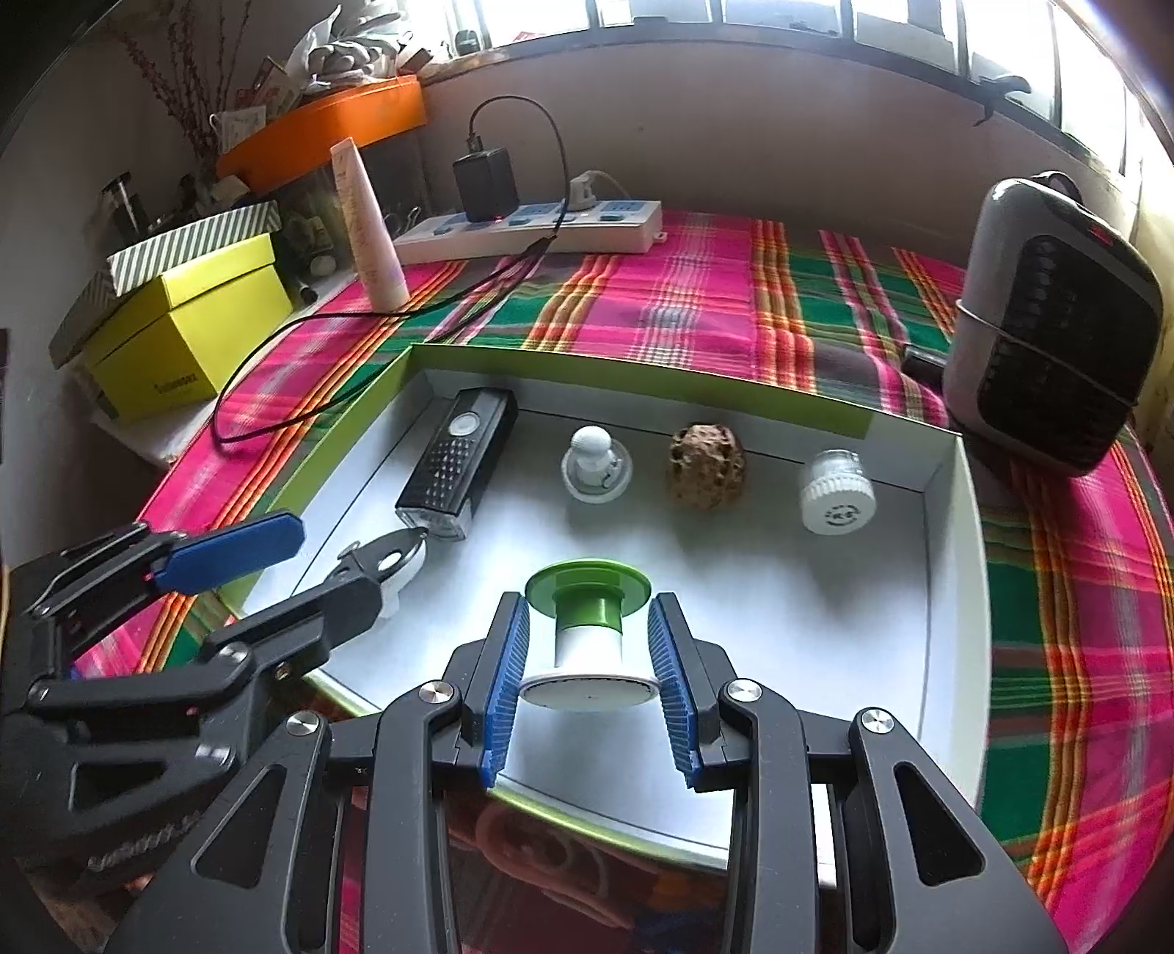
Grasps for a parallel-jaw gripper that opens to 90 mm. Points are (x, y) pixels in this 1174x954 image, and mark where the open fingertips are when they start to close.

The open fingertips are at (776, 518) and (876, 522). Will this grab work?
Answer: Yes

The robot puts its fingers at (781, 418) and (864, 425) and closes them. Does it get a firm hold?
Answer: No

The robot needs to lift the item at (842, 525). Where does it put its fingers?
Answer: [[756, 501], [892, 517]]

